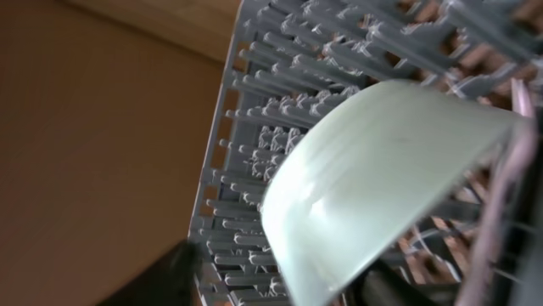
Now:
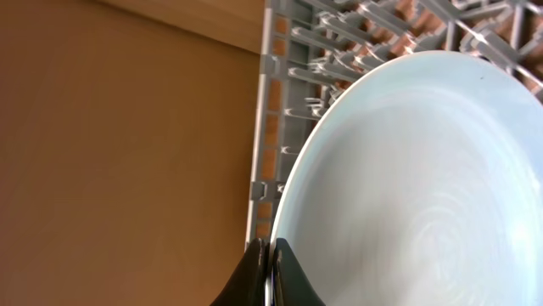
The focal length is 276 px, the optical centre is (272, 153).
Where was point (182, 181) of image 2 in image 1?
[162, 164]
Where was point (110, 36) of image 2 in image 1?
[128, 48]
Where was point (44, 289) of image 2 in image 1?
[43, 220]
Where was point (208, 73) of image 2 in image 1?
[199, 83]
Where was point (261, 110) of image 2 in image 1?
[217, 113]
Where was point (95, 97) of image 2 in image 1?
[108, 90]
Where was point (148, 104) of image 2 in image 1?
[146, 101]
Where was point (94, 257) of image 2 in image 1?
[82, 207]
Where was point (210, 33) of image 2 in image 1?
[207, 52]
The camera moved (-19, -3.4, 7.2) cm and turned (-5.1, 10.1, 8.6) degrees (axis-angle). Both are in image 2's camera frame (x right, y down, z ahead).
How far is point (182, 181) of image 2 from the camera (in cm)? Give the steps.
In image 1: (162, 164)
Lens distortion: small
Without the rotation = (162, 164) rotated by (5.1, -10.1, -8.6) degrees = (103, 161)
Disparity in x = 103 - 182 = -79 px
Pixels from centre = 103 - 272 = -169 px
Depth = (focal length * move right - pixels from centre * move ahead) / disparity = (276 * (-19) - (-169) * 7.2) / (-79) = (-5244 - (-1216.8)) / (-79) = -4027.2 / (-79) = 51.0 cm
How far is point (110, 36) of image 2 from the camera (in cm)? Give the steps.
In image 1: (128, 48)
Lens distortion: small
Without the rotation = (128, 48) rotated by (5.1, -10.1, -8.6) degrees = (32, 34)
Disparity in x = 32 - 110 = -78 px
Pixels from centre = 32 - 272 = -240 px
Depth = (focal length * move right - pixels from centre * move ahead) / disparity = (276 * (-19) - (-240) * 7.2) / (-78) = (-5244 - (-1728)) / (-78) = -3516 / (-78) = 45.1 cm
